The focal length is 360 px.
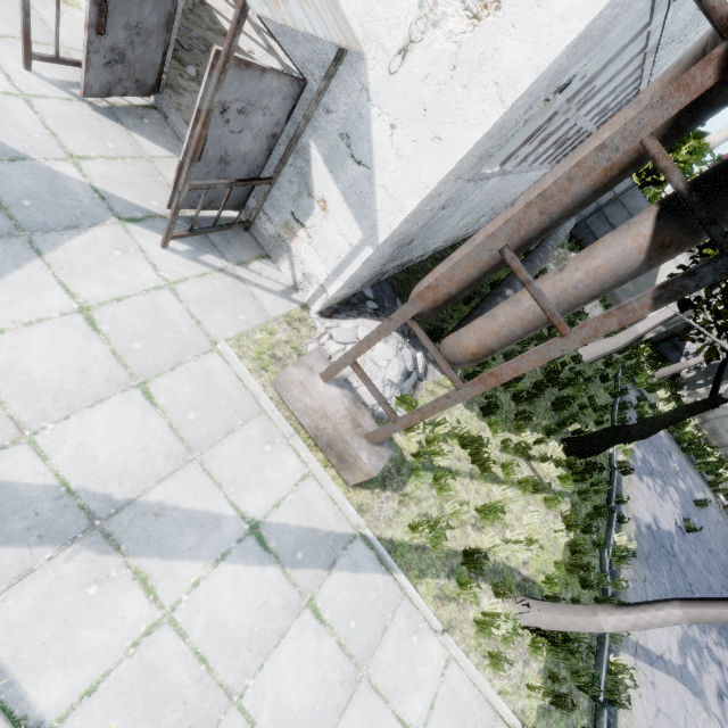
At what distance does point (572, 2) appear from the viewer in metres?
2.96

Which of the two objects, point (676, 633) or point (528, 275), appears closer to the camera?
point (528, 275)

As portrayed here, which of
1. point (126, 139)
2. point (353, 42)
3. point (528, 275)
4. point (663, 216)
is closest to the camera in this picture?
point (528, 275)

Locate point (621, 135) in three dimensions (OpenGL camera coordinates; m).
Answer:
(1.58, 1.40, -2.24)

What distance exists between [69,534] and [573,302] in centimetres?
555

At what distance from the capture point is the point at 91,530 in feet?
10.4

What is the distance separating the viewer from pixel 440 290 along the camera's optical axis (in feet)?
10.8

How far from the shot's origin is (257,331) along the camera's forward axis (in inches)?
203

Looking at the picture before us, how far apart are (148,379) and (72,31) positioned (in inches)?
231

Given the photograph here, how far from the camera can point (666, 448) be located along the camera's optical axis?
14.4 metres

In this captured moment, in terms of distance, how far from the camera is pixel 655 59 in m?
6.43

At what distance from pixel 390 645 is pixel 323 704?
988 millimetres

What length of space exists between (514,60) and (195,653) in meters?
6.05

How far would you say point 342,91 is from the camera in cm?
423

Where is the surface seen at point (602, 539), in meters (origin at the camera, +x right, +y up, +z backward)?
(5.46, -4.02, -8.34)

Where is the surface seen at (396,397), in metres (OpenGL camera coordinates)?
(0.54, -0.56, -6.10)

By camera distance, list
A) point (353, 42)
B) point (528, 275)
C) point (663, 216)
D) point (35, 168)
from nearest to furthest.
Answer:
point (528, 275)
point (663, 216)
point (353, 42)
point (35, 168)

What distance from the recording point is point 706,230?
221 centimetres

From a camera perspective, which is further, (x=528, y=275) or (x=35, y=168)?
(x=35, y=168)

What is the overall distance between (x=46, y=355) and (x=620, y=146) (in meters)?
5.03

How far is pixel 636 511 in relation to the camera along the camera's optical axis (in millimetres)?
10141

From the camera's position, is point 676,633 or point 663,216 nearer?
point 663,216

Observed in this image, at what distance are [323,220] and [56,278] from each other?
319 centimetres
